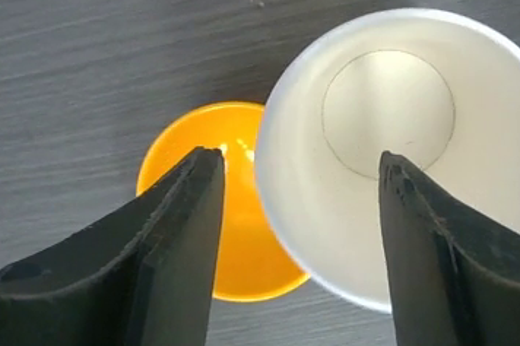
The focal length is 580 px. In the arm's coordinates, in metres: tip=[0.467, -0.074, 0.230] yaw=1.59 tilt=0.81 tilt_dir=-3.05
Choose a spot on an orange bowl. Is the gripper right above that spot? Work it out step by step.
Orange bowl: pixel (257, 269)
Going straight down, the gripper lands at: (327, 93)
Error right in the image ≈ -0.038 m
Error up in the image ≈ -0.098 m
Image right, in the arm's axes = (cos(yaw), sin(yaw)) = (cos(1.59), sin(1.59)) = (-0.019, 1.000)
Image up, in the arm's axes = (-sin(yaw), cos(yaw)) = (-1.000, -0.019)
Move = error right × image right + error up × image up = -0.038 × (-0.019, 1.000) + (-0.098) × (-1.000, -0.019) = (0.099, -0.036) m
New position = tip + move = (0.467, -0.074) + (0.099, -0.036) = (0.566, -0.110) m
Distance to move = √(0.099² + (-0.036)²) = 0.105 m
Lined up (within 0.02 m)? 0.105 ≥ 0.02, so no
